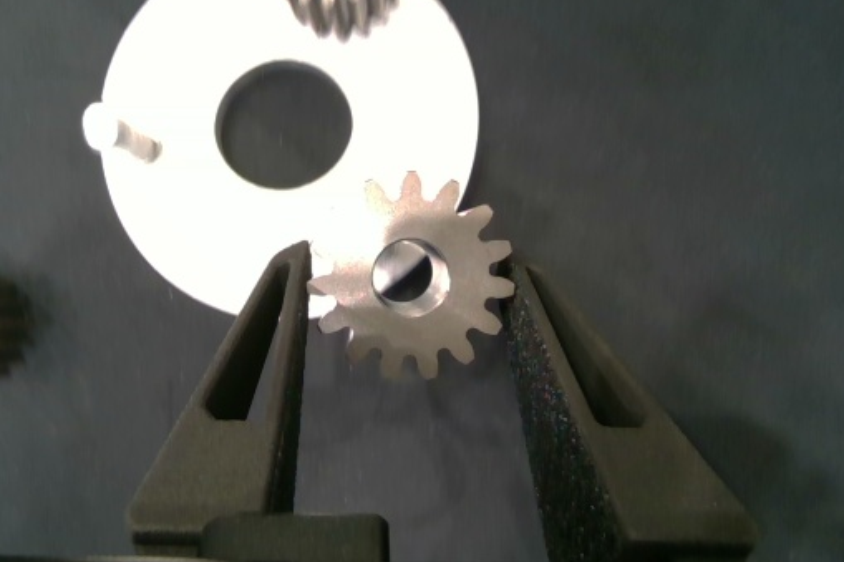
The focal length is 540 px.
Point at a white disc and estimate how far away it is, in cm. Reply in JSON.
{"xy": [209, 222], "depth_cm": 19.4}
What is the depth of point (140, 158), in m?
0.185
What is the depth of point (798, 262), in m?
0.186
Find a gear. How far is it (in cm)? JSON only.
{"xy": [415, 236], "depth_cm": 10.8}
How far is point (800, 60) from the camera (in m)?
0.188
